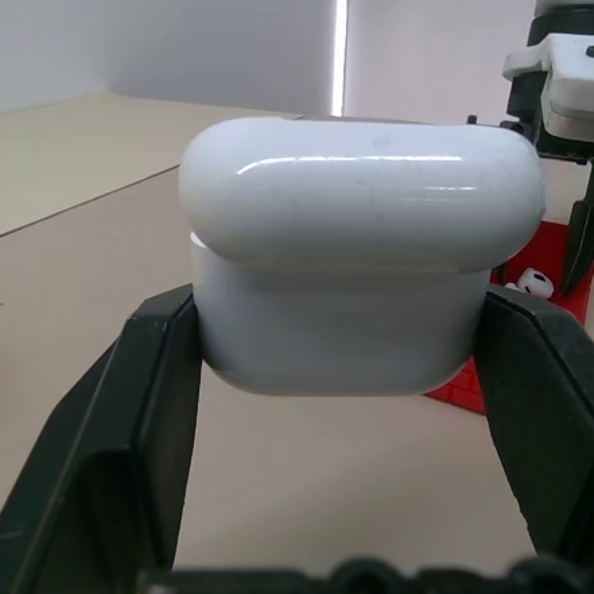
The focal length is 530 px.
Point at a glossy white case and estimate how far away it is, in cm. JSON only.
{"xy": [349, 240], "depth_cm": 7.0}
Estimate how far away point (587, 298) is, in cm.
27.4
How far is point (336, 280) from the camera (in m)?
0.08
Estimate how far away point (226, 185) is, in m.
0.07
